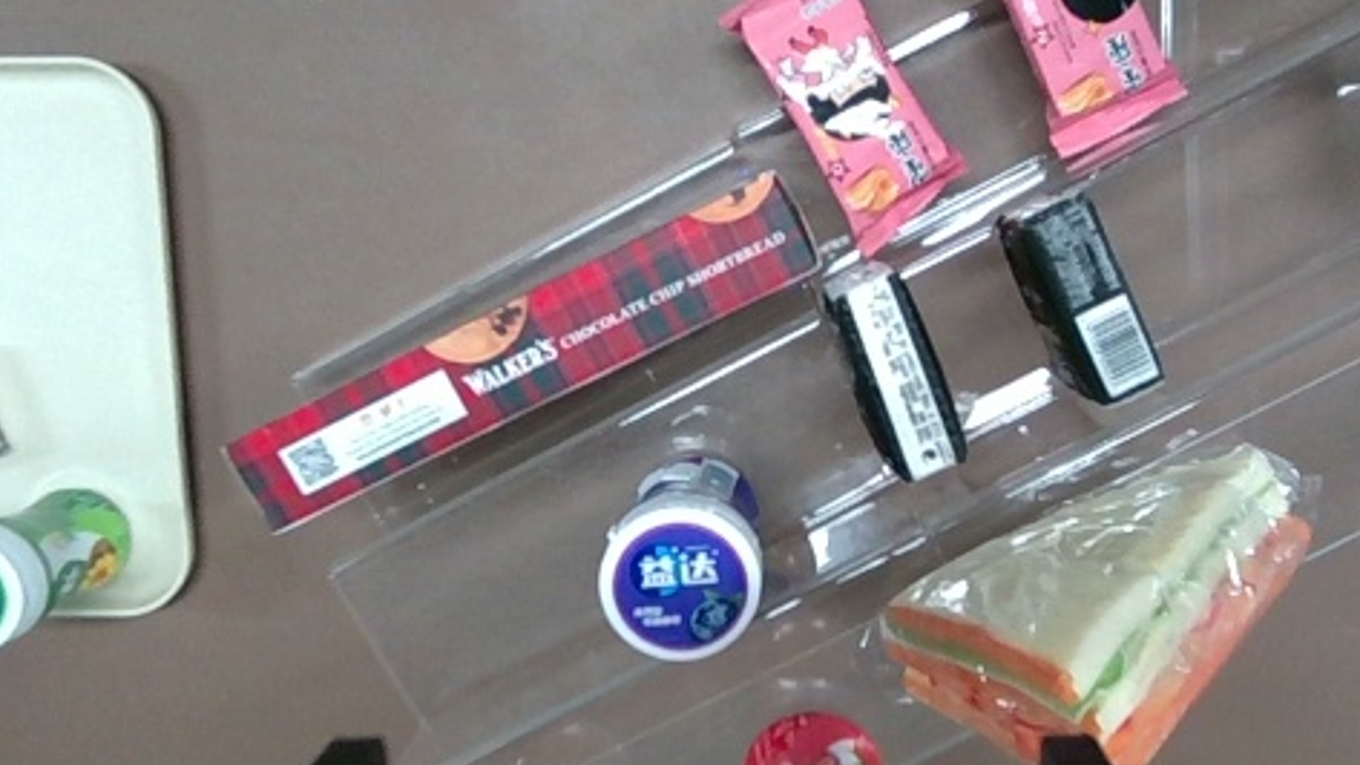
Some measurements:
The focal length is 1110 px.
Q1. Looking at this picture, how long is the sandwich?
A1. Roughly 14 centimeters

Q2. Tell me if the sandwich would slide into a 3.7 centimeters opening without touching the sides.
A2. No

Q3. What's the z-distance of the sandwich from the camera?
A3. Roughly 30 centimeters

